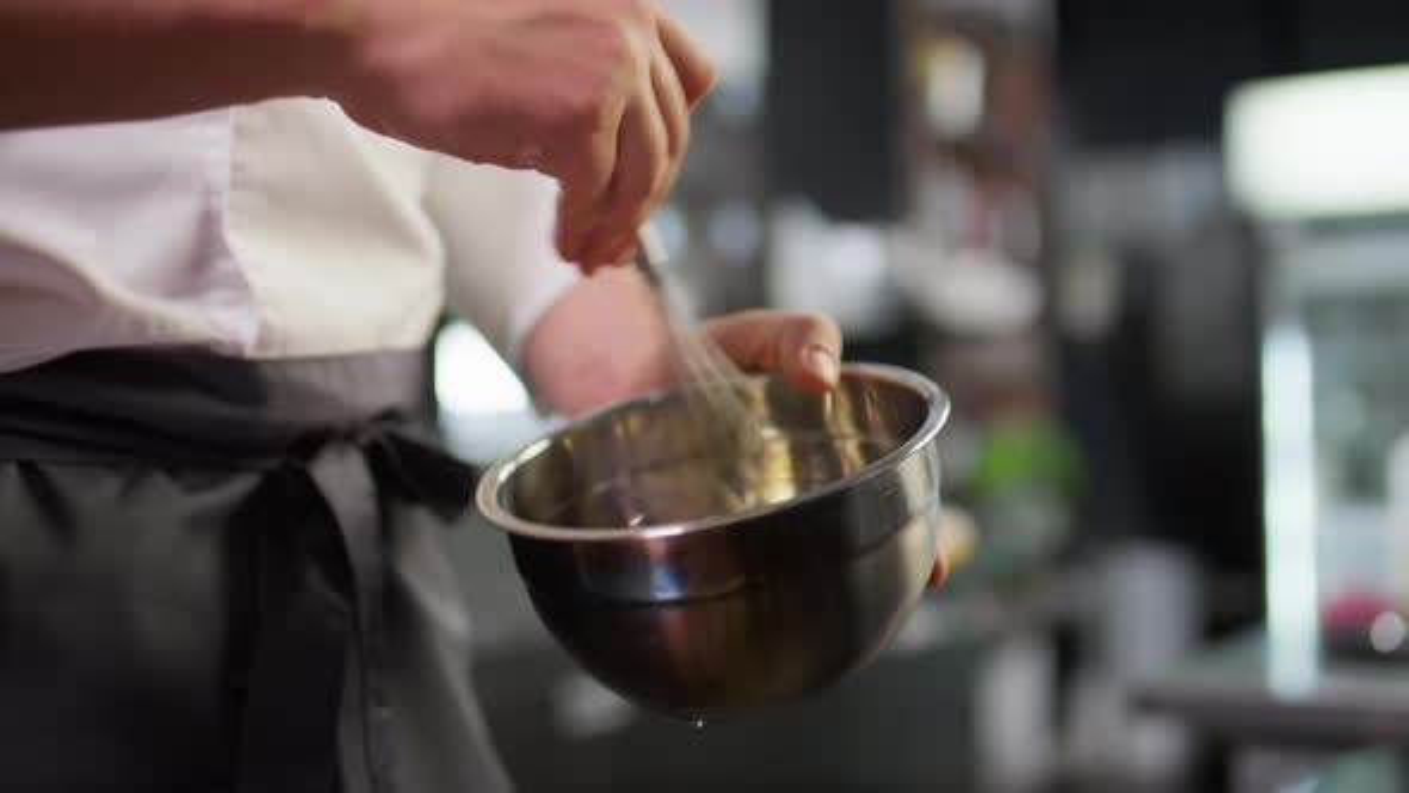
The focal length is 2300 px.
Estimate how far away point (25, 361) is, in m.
1.048
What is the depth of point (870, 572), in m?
0.982
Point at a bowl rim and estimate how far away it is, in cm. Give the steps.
Position in the image: (710, 521)
Edge pixels: (481, 512), (949, 412)
Size in the image = sqrt((949 - 481)^2 + (512 - 412)^2) = 479 px
Actual size: about 21.3 cm
Distance = focal length * actual size / size in the image = 2300 * 21.3 / 479 = 102.3 cm
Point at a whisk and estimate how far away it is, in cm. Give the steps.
Position in the image: (693, 347)
Edge pixels: (641, 228), (743, 447)
Size in the image = sqrt((743 - 641)^2 + (447 - 228)^2) = 242 px
Actual size: about 12.1 cm
Distance = focal length * actual size / size in the image = 2300 * 12.1 / 242 = 115.0 cm
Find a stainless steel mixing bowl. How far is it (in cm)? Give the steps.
Position in the image: (731, 538)
Edge pixels: (526, 576), (937, 495)
Size in the image = sqrt((937 - 526)^2 + (576 - 495)^2) = 419 px
Actual size: about 18.0 cm
Distance = focal length * actual size / size in the image = 2300 * 18.0 / 419 = 98.8 cm
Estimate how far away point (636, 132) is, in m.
0.921
